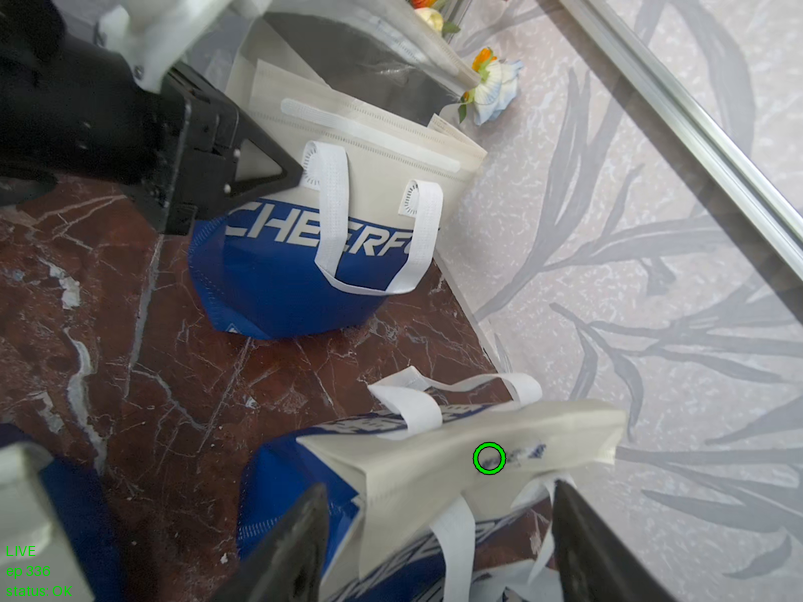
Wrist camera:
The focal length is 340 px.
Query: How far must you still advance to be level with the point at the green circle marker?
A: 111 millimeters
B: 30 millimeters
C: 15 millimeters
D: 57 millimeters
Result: D: 57 millimeters
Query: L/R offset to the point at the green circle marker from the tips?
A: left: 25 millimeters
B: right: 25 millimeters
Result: B: right: 25 millimeters
